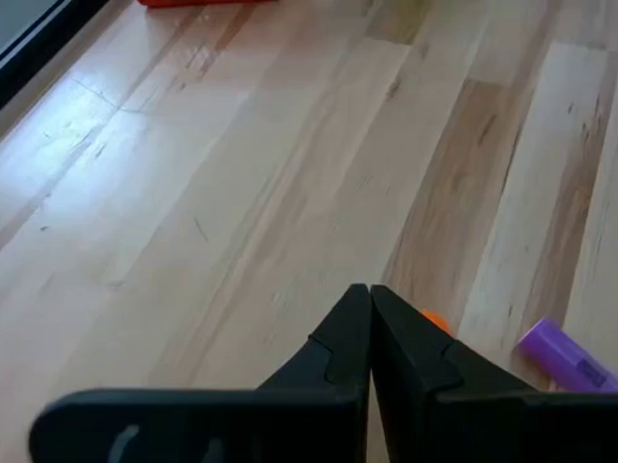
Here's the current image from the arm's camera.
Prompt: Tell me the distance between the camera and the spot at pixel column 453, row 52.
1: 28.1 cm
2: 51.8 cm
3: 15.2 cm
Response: 1

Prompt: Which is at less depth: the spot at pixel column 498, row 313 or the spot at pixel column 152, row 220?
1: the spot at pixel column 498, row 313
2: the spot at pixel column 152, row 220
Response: 1

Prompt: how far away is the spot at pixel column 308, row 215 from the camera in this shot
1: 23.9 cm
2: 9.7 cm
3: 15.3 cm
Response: 1

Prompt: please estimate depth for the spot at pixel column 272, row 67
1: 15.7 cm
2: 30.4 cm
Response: 2

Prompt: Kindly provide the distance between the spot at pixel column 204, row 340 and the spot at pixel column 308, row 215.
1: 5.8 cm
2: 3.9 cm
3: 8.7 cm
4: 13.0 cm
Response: 3

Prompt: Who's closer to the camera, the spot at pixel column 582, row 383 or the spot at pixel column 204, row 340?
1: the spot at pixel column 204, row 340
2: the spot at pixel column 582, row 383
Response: 2

